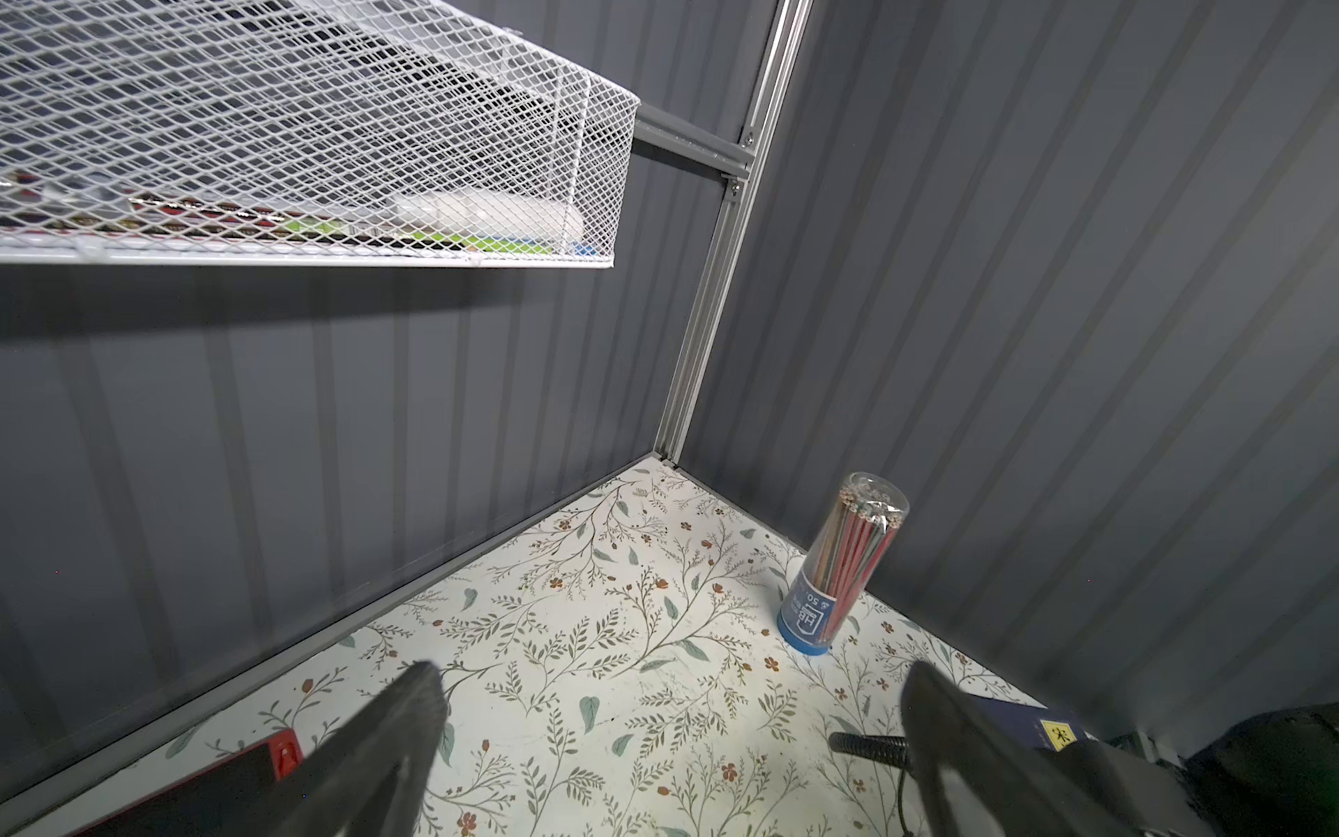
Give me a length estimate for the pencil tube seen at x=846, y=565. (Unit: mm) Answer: About 209 mm
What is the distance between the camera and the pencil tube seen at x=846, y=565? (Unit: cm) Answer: About 49.2 cm
